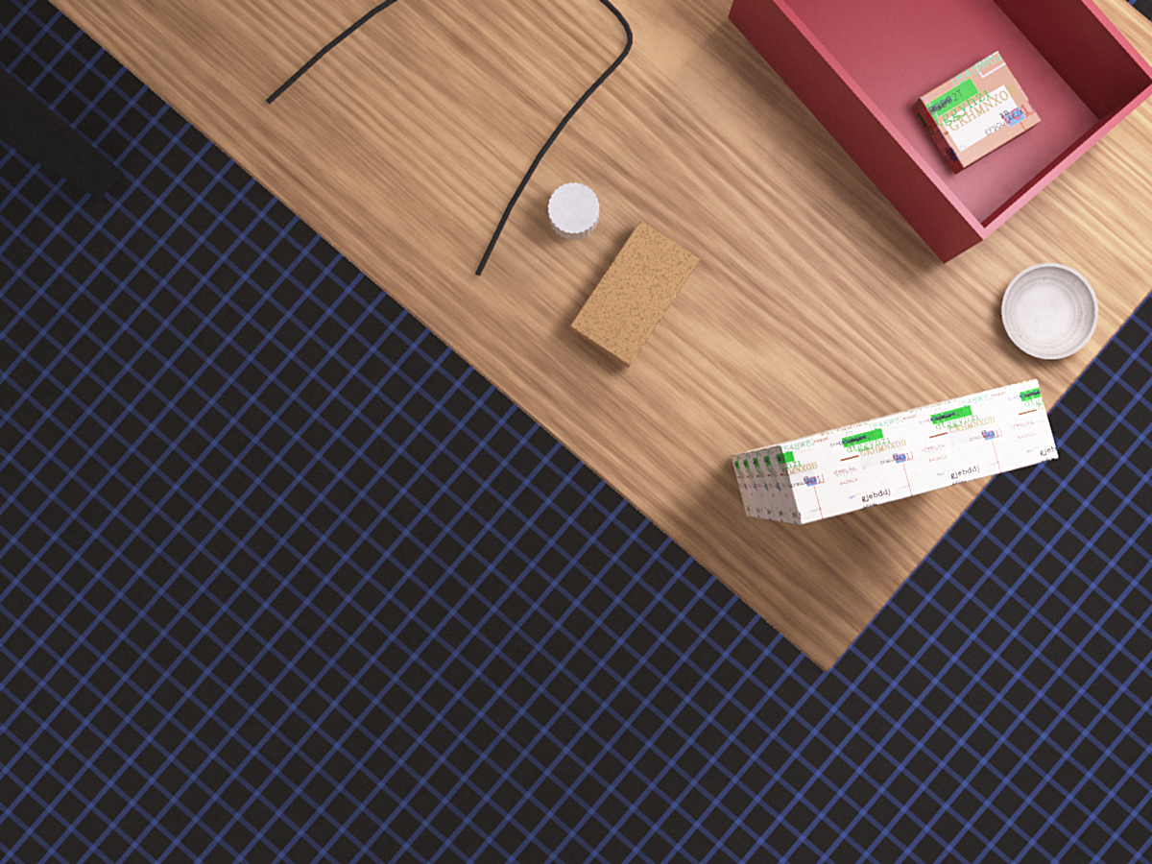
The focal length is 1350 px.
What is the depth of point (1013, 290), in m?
1.22
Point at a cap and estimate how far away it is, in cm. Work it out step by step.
Position in the image: (573, 211)
Endpoints: (573, 183), (573, 238)
Span in the image = 238 - 183 = 55 px
Actual span ~ 4.9 cm
Distance = focal length * actual span / span in the image = 1350 * 4.9 / 55 = 120.3 cm
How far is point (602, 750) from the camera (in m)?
2.07
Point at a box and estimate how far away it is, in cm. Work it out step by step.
Position in the image: (634, 294)
Endpoints: (598, 348), (670, 240)
Span in the image = sqrt((670 - 598)**2 + (348 - 240)**2) = 130 px
Actual span ~ 11.6 cm
Distance = focal length * actual span / span in the image = 1350 * 11.6 / 130 = 120.5 cm
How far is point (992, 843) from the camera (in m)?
2.07
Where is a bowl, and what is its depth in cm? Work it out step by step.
Position in the image: (1049, 311)
Endpoints: (1002, 311), (1097, 311)
Span in the image = 1097 - 1002 = 95 px
Actual span ~ 8.3 cm
Distance = focal length * actual span / span in the image = 1350 * 8.3 / 95 = 117.9 cm
